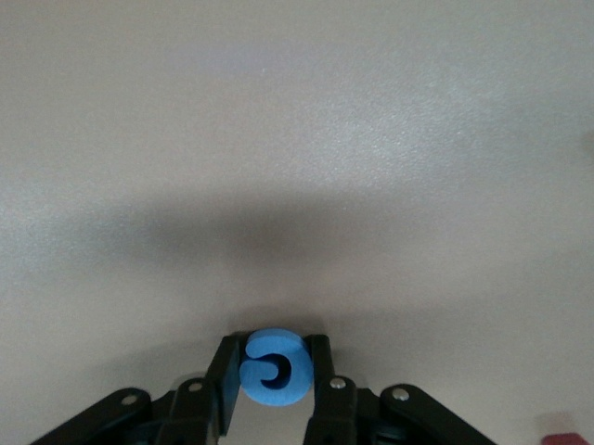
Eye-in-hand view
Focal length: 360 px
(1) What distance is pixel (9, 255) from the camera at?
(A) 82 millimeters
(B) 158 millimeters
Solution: B
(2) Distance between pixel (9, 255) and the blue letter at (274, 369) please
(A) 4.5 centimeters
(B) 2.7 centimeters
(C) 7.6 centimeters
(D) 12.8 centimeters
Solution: D
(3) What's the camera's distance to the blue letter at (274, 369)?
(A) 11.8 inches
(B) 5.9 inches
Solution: B
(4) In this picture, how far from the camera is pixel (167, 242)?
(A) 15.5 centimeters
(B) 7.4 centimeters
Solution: A
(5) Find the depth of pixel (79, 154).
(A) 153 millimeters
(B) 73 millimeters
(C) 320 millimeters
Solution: A
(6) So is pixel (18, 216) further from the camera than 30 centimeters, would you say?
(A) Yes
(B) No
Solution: B
